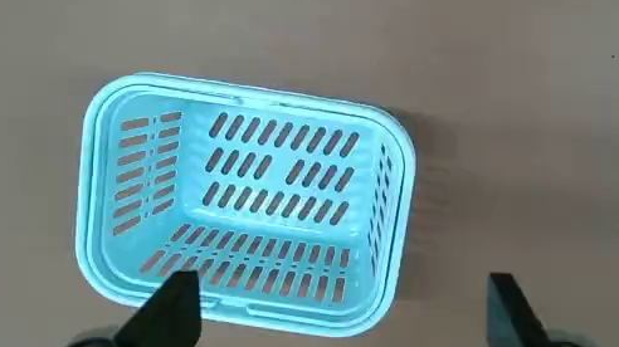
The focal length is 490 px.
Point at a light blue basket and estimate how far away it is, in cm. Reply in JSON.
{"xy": [273, 191], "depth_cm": 65.1}
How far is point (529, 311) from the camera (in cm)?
11.5
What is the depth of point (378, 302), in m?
0.485
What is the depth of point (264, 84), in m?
0.637
